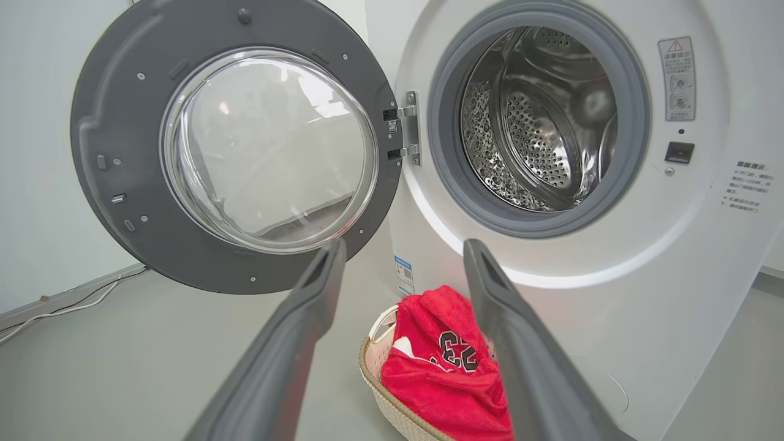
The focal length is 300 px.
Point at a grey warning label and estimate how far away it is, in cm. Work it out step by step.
Location: (676, 78)
Edges: (674, 38), (682, 121)
Span in pixels = √((682 − 674)² + (121 − 38)²) = 83 px
Real span ≈ 8.2 cm
Depth = focal length × real span / span in pixels = 300 × 8.2 / 83 = 29.6 cm
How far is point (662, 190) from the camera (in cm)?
33.9
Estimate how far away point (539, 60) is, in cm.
70.9
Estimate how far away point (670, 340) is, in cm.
37.7
